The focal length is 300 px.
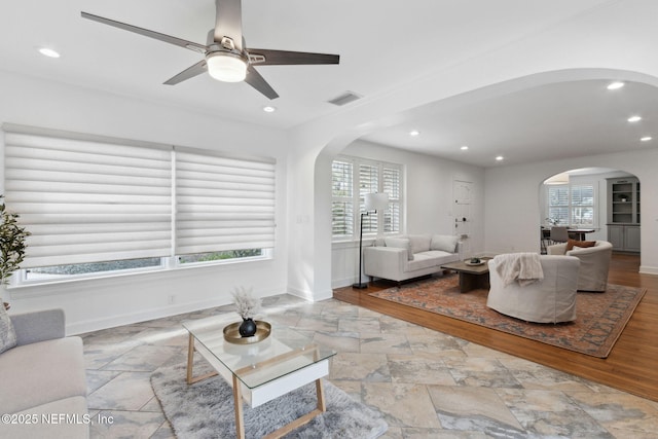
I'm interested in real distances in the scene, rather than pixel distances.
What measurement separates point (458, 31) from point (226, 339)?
2751 millimetres

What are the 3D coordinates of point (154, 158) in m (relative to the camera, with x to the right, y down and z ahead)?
(-2.09, -0.73, 3.63)

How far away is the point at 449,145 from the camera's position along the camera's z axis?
602 cm

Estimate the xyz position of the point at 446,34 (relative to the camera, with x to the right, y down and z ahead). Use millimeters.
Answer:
(892, -1402, 2299)

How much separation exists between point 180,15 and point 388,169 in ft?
15.4

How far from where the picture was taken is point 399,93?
10.5 ft

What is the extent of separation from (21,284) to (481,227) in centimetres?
957

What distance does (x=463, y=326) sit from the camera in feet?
11.3

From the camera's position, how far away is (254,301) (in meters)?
2.05

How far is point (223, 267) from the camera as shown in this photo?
4.23 meters

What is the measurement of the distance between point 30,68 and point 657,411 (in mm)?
5644

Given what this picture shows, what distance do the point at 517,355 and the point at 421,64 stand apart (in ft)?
9.12

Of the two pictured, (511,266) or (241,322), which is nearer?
(241,322)

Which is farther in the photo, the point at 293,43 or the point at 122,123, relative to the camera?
the point at 122,123

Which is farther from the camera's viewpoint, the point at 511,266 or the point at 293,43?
the point at 511,266

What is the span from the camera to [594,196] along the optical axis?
31.6ft

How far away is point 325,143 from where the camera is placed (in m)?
4.16

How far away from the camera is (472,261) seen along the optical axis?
5211 millimetres

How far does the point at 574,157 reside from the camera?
7195 millimetres

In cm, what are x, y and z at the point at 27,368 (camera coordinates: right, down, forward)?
(-162, 80, 163)

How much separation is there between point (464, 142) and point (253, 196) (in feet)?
13.3

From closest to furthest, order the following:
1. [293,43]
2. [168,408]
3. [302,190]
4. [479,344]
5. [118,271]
1. [168,408]
2. [293,43]
3. [479,344]
4. [118,271]
5. [302,190]

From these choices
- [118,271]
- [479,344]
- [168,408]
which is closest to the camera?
[168,408]
